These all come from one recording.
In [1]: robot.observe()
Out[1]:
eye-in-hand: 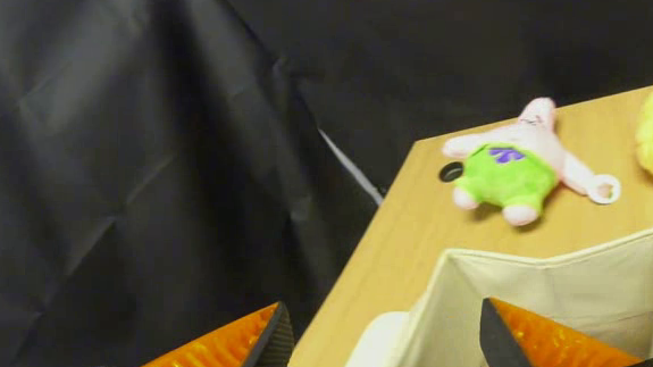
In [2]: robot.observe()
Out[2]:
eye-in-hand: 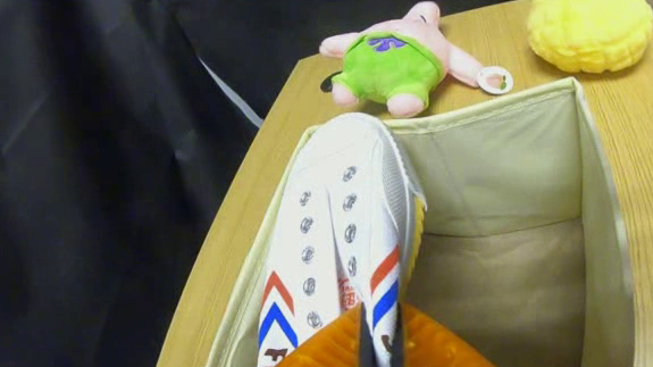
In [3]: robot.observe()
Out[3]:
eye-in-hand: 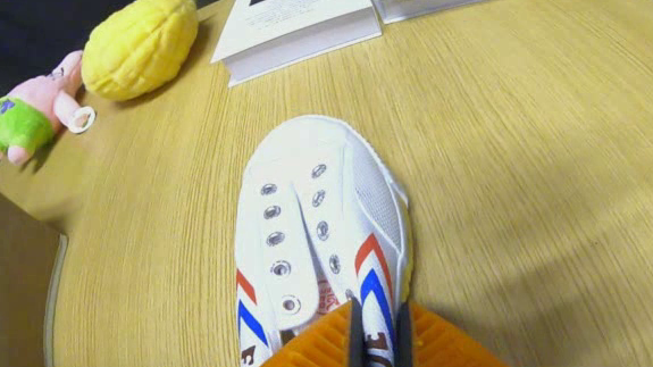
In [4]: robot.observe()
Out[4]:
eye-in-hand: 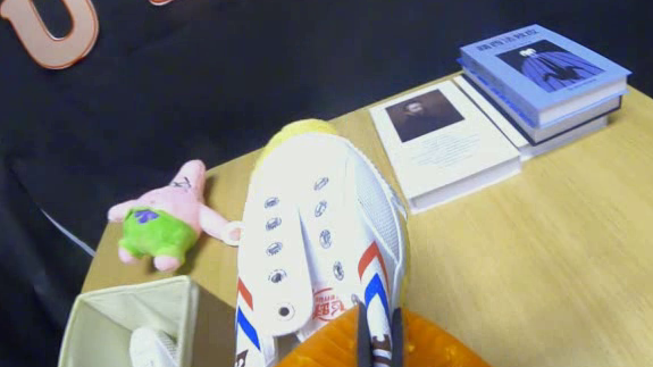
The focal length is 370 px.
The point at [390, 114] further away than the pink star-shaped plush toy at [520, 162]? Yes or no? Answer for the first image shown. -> yes
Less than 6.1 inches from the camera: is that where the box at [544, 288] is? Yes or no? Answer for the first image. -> no
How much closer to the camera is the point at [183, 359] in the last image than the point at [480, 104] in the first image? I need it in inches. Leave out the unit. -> 22.2
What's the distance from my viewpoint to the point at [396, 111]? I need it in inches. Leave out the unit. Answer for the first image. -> 37.2
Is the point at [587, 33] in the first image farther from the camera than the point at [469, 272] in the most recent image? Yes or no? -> yes
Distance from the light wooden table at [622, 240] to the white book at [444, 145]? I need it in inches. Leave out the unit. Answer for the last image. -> 11.2
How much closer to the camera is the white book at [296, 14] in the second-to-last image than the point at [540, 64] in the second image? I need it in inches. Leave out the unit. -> 3.1
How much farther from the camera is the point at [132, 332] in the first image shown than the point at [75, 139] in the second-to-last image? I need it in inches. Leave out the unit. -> 8.4
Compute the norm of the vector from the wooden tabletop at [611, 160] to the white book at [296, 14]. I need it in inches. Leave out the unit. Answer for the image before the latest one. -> 12.4
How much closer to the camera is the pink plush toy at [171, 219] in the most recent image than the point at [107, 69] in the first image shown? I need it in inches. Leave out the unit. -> 7.0
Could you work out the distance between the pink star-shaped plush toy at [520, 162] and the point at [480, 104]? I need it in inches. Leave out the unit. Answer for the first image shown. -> 16.8
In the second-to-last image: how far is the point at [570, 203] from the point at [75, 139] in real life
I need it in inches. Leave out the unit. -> 23.4
